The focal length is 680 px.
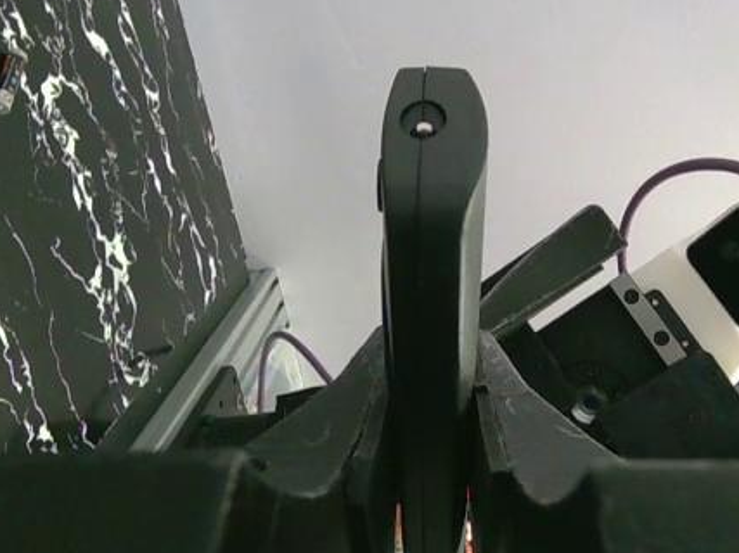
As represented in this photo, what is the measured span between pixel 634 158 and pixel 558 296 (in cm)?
55.0

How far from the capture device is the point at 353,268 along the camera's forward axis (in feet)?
2.70

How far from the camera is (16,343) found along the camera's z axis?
377 mm

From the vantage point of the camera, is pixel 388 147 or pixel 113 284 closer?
pixel 388 147

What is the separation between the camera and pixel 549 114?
72.1cm

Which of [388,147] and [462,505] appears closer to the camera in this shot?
[388,147]

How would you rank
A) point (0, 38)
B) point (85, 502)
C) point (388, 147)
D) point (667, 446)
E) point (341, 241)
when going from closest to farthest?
point (85, 502), point (388, 147), point (667, 446), point (0, 38), point (341, 241)

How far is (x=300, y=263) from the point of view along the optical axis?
826 mm

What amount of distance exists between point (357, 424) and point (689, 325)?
0.21 metres

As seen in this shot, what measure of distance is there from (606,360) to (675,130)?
54.2 centimetres

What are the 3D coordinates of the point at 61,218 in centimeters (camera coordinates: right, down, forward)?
(-18.6, -3.6, 43.0)

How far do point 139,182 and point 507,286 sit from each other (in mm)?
375

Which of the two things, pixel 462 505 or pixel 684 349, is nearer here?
pixel 462 505

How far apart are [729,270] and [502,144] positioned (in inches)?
20.10

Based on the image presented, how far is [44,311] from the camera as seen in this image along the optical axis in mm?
402

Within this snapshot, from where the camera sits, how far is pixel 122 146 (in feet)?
1.69

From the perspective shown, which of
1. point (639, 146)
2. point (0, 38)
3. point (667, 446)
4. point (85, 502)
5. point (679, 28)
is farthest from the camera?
point (639, 146)

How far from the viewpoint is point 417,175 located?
80mm

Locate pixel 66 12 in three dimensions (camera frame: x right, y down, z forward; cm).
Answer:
(-20.1, -17.6, 46.4)

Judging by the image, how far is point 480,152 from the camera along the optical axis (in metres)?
0.08

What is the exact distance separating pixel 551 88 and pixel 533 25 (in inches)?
2.75

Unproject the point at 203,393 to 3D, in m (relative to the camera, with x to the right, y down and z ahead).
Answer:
(-0.136, 0.097, 0.580)

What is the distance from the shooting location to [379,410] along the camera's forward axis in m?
0.10
